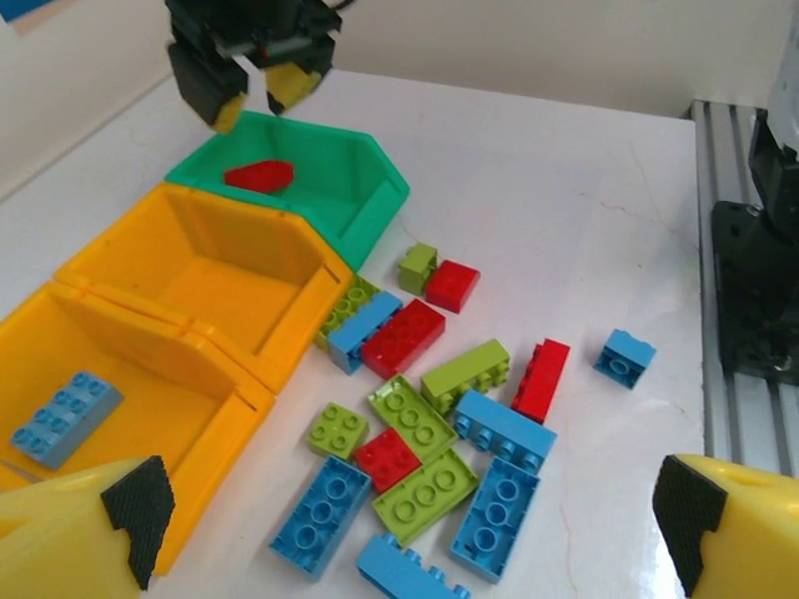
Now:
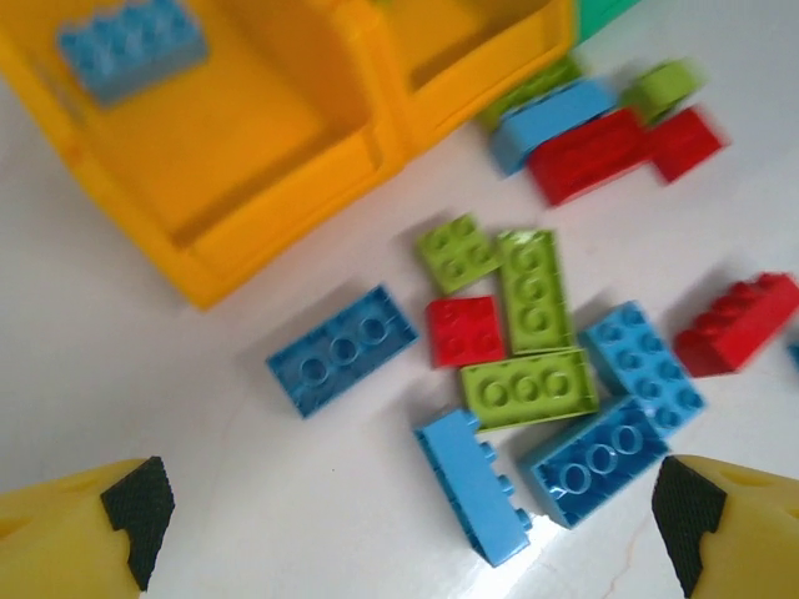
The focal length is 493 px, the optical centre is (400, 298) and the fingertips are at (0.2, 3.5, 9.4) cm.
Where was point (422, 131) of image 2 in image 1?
[276, 375]
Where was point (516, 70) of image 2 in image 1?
[321, 307]
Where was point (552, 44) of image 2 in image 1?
[339, 280]
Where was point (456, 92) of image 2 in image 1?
[287, 341]
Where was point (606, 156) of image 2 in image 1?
[414, 331]
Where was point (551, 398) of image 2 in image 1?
[446, 491]
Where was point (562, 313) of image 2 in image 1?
[439, 420]
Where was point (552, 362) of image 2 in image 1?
[435, 465]
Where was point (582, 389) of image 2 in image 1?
[465, 472]
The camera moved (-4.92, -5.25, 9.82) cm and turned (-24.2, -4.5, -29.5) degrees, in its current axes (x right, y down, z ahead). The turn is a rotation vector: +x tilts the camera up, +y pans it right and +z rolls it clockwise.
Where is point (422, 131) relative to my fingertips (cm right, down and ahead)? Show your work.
Match in image 1: (276, 375)
Lens distortion: small
With the camera's turn undone = (276, 375) rotated by (24.2, 4.5, 29.5) degrees = (342, 108)
Parallax in x = 342 − 422 = -80 px
Pixels from centre = 342 − 400 = -58 px
Depth = (focal length × move right − pixels from centre × move ahead) / parallax = (493 × (-4.92) − (-58) × 9.82) / (-80) = (-2425.56 − (-569.56)) / (-80) = -1856 / (-80) = 23.2 cm
Right of the camera = (x − centre x) × depth / focal length = (422 − 400) × 23.2 / 493 = 1.0 cm
Down from the camera = (y − centre y) × depth / focal length = (131 − 298) × 23.2 / 493 = -7.9 cm
Offset = (right, down, depth) − fingertips = (1.0, -7.9, 23.2) − (0.2, 3.5, 9.4) = (0.8, -11.4, 13.8) cm
Would the fingertips close on that exact spot? no
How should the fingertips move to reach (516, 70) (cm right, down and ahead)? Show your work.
Match in image 1: (321, 307)
Lens distortion: small
With the camera's turn undone = (321, 307) rotated by (24.2, 4.5, 29.5) degrees = (416, 62)
Parallax in x = 416 − 516 = -100 px
Pixels from centre = 416 − 400 = 16 px
Depth = (focal length × move right − pixels from centre × move ahead) / parallax = (493 × (-4.92) − 16 × 9.82) / (-100) = (-2425.56 − 157.12) / (-100) = -2582.68 / (-100) = 25.8 cm
Right of the camera ≈ 6.2 cm
Down from the camera ≈ -12.1 cm
Offset = (right, down, depth) − fingertips = (6.2, -12.1, 25.8) − (0.2, 3.5, 9.4) = (6.0, -15.6, 16.4) cm
Would the fingertips close on that exact spot? no
